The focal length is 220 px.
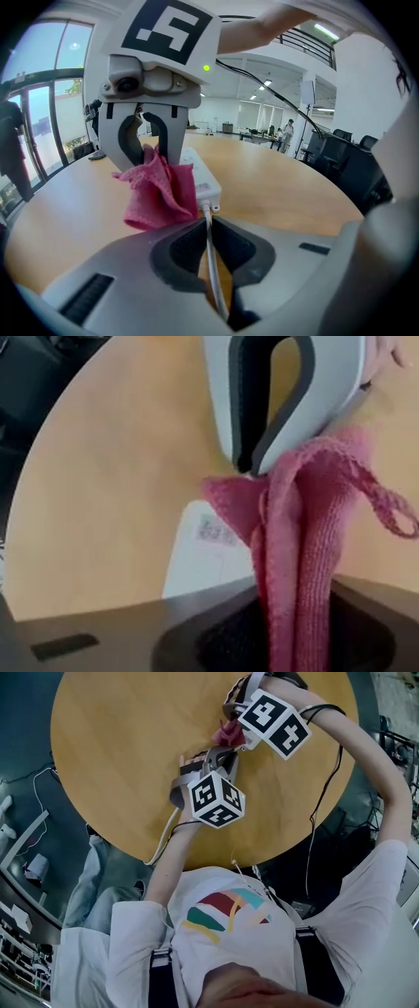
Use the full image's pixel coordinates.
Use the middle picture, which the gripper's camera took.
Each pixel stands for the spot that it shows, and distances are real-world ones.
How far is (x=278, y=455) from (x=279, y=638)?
8.6 cm

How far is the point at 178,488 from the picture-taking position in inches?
7.68

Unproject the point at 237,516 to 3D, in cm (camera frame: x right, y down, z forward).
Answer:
(1.2, 0.6, 10.2)

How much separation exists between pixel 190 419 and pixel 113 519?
0.399 feet

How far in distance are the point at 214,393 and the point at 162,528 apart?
115 mm

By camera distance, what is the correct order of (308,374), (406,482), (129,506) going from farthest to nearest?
(129,506), (406,482), (308,374)

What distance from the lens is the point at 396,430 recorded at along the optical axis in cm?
10.8

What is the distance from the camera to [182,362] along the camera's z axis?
9.59 inches

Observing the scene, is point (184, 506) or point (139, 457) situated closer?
point (184, 506)

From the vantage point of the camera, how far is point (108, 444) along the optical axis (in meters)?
0.268

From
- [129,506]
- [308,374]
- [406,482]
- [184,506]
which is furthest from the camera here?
[129,506]

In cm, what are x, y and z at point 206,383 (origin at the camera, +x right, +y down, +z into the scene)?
(-1.0, -11.9, 21.2)

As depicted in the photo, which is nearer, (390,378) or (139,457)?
(390,378)

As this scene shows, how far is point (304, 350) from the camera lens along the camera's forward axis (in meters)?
0.073

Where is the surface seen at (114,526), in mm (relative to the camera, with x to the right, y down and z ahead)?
(-92, 23, 229)

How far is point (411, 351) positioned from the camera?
0.346 feet

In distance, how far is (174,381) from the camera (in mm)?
239

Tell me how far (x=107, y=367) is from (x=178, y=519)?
32.2 centimetres

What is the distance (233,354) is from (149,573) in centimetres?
17.2

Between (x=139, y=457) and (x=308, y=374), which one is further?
(x=139, y=457)

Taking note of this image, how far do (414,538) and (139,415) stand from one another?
28.1cm

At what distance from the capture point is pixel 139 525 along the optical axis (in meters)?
0.211

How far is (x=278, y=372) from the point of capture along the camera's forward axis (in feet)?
0.564
